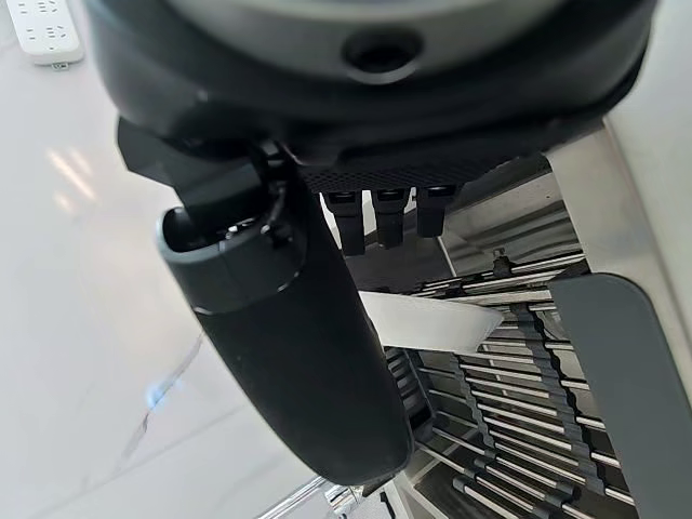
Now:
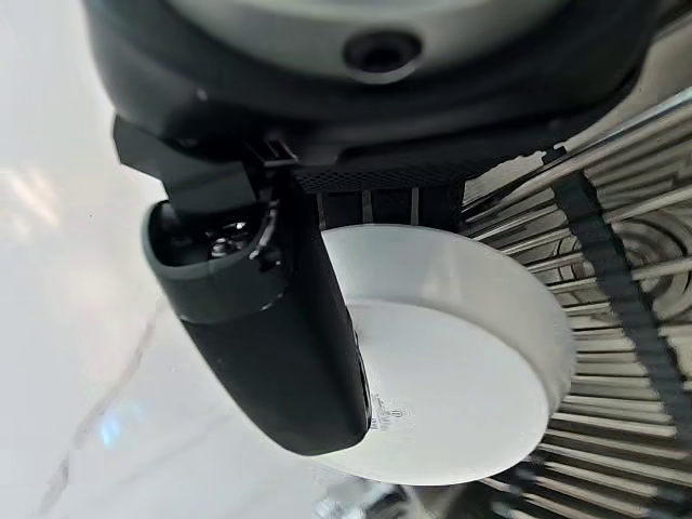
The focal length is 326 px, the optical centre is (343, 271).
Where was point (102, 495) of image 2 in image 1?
[171, 444]
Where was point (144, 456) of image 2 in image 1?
[202, 418]
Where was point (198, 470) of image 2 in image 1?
[241, 432]
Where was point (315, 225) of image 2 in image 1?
on the gripper
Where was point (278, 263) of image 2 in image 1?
on the gripper
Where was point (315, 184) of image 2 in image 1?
on the gripper
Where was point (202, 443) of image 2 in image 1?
[245, 411]
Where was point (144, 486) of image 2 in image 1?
[201, 440]
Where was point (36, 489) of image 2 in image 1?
[123, 437]
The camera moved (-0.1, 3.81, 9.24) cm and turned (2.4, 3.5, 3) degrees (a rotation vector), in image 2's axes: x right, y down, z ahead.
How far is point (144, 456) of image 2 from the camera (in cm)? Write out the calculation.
Same point in image 1: (202, 418)
Lens distortion: small
With the camera's turn undone = (202, 418) rotated by (-2.4, -3.5, -3) degrees = (183, 447)
Shift in x = 183 - 144 = 39 px
Pixels from centre = 183 - 343 = -160 px
Depth = (focal length * move right - pixels from centre * move ahead) / shift = (326 * (-0.1) - (-160) * 9.24) / 39 = (-32.6 - (-1478.4)) / 39 = 1445.8 / 39 = 37.1 cm
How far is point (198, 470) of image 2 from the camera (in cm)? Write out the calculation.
Same point in image 1: (241, 432)
Lens distortion: small
With the camera's turn undone = (241, 432) rotated by (-2.4, -3.5, -3) degrees = (225, 459)
Shift in x = 225 - 198 = 27 px
Pixels from centre = 225 - 343 = -118 px
Depth = (focal length * move right - pixels from centre * move ahead) / shift = (326 * (-0.1) - (-118) * 9.24) / 27 = (-32.6 - (-1090.32)) / 27 = 1057.72 / 27 = 39.2 cm
